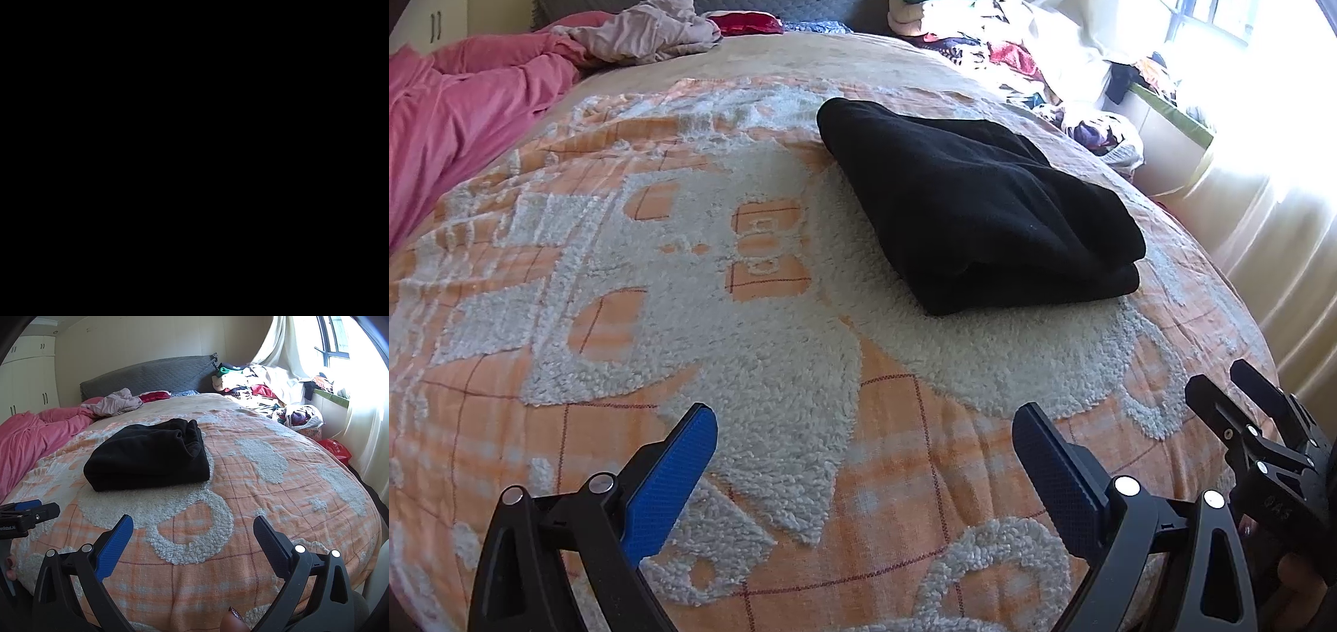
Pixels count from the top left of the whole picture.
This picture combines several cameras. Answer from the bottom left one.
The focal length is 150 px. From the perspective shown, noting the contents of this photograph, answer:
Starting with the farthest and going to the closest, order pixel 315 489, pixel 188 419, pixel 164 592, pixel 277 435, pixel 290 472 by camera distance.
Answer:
pixel 188 419
pixel 277 435
pixel 290 472
pixel 315 489
pixel 164 592

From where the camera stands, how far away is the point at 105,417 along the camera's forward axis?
3.576 feet

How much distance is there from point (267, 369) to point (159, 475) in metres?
1.936

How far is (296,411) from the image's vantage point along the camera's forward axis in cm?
110.4

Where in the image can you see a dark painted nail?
[235, 614]

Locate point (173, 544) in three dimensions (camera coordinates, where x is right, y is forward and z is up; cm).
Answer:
(-2.1, 14.2, -7.1)

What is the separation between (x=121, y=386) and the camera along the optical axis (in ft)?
5.619

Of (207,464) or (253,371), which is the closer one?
(207,464)

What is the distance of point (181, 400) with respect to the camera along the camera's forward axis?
1248 mm

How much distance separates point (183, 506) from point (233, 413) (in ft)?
1.842

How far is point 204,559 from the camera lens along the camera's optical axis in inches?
4.95

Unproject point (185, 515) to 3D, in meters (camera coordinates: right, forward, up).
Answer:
(-0.009, 0.170, -0.048)

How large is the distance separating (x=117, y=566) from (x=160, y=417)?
0.635 metres

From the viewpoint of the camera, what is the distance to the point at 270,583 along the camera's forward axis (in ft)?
0.306

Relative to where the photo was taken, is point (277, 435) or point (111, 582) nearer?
point (111, 582)

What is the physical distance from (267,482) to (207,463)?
9.6 cm

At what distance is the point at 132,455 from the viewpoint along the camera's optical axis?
0.202 m

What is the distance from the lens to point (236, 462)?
24.7 centimetres
